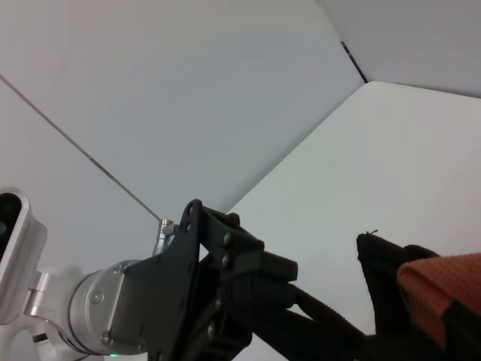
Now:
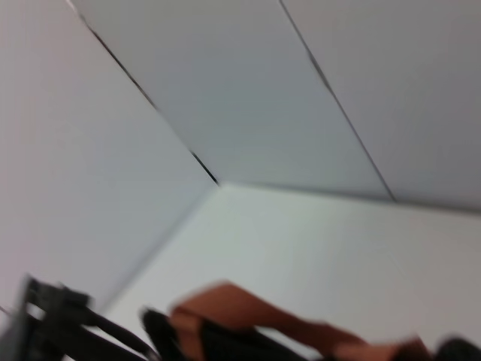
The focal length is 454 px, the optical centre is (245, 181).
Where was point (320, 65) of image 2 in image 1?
out of view
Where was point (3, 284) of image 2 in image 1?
[144, 178]
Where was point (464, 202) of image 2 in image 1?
out of view
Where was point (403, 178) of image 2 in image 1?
out of view
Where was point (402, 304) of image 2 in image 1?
out of view
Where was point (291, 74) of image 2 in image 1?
out of view
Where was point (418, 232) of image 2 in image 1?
out of view
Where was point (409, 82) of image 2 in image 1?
out of view
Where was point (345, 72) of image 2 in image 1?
out of view
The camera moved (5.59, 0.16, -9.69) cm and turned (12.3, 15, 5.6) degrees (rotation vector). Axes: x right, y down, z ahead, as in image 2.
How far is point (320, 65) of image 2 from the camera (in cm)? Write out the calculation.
In image 1: out of view, so can't triangulate
Depth ≈ 46.7 cm
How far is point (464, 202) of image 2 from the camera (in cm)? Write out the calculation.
In image 1: out of view, so can't triangulate
Depth ≈ 47.7 cm
